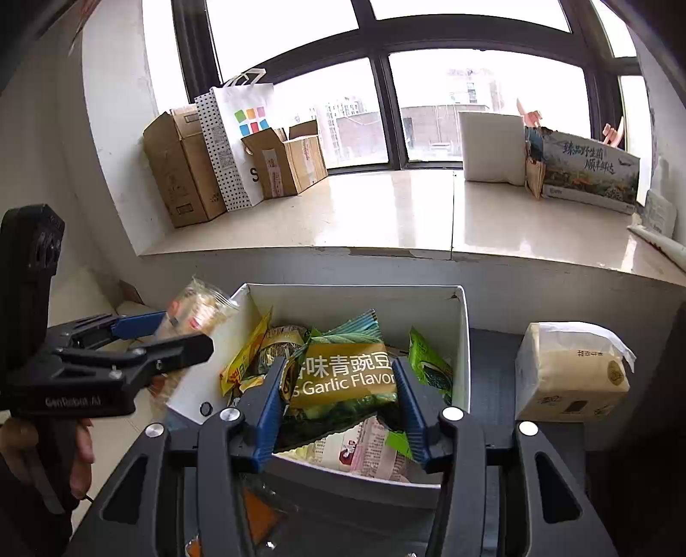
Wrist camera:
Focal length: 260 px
Input: Range to pixel column 492, row 138?
A) 70.8 centimetres B) 44.9 centimetres
Output: B
Input: If you stretched a string from pixel column 492, row 138 straight to pixel column 210, row 107, how long would it be?
A) 157.9 centimetres B) 74.6 centimetres C) 334.5 centimetres
Output: B
Input: Estimate depth: pixel column 288, row 219.
A) 53.2 centimetres B) 35.5 centimetres
Output: A
